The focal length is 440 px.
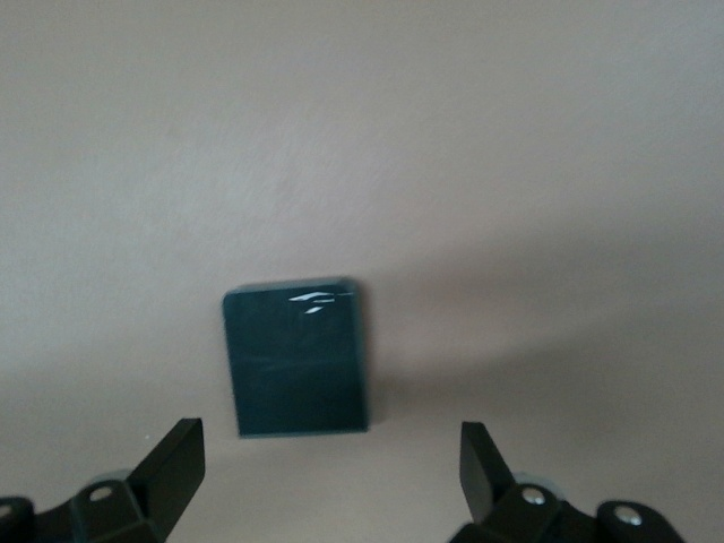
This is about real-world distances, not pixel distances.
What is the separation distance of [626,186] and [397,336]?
143mm

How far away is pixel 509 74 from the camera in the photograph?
22.5cm

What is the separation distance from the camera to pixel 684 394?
0.758ft

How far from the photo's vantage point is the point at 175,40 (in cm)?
23.7

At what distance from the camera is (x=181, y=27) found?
0.775ft

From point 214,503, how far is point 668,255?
29.0cm

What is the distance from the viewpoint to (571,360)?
234 mm

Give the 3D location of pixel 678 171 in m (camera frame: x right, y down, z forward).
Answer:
(0.160, -0.052, 0.222)

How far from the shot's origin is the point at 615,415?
0.235 meters

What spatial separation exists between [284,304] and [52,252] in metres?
0.145

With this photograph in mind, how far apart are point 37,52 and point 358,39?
181 millimetres

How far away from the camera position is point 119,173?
246 millimetres

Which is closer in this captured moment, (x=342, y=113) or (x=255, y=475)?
(x=342, y=113)

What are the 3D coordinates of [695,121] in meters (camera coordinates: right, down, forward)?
(0.167, -0.077, 0.219)

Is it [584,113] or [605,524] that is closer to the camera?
[605,524]

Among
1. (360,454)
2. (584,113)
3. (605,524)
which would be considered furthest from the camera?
(360,454)

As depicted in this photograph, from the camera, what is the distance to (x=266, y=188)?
24.0 cm

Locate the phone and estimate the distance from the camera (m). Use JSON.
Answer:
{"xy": [296, 355], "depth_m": 0.232}
